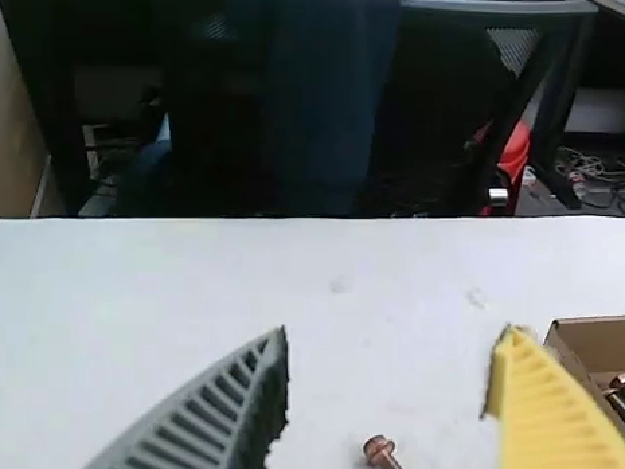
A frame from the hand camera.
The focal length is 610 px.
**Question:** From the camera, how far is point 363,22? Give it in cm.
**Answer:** About 63.3 centimetres

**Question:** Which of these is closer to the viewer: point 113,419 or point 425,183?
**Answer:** Point 113,419

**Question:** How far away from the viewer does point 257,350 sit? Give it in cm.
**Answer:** About 11.4 centimetres

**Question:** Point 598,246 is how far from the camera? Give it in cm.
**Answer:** About 59.8 centimetres

